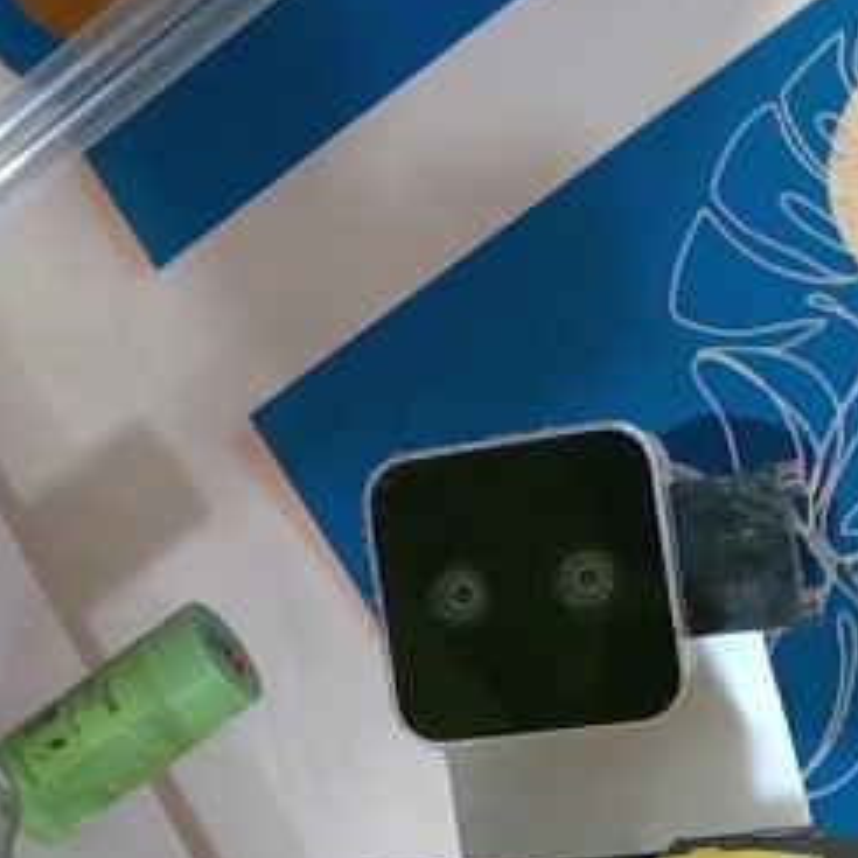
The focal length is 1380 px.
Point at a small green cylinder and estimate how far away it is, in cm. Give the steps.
Position in the image: (187, 674)
Endpoints: (20, 801), (238, 642)
Size in pixels = √((238 − 20)² + (801 − 642)²) = 270 px
Actual size ≈ 10.8 cm
Distance = focal length × actual size / size in pixels = 1380 × 10.8 / 270 = 55.2 cm
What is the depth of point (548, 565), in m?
0.193
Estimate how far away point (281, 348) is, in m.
0.802
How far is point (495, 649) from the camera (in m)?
0.195
